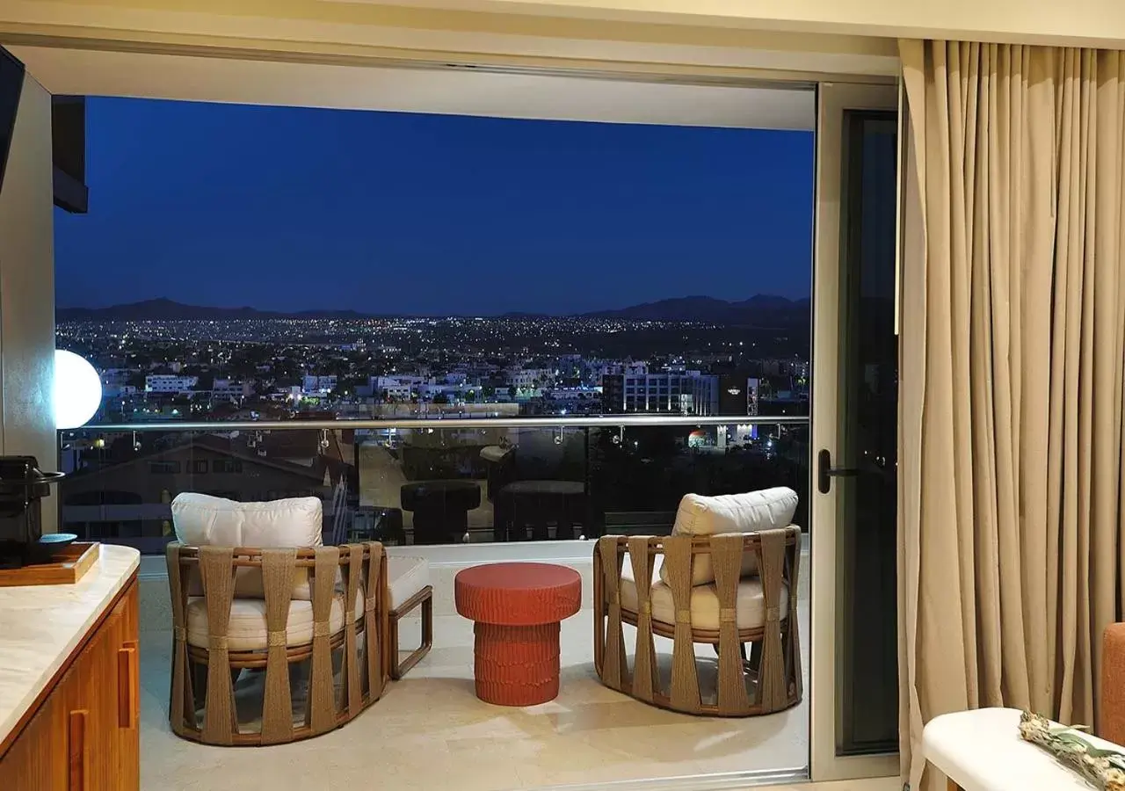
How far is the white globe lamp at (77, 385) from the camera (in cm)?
462.9
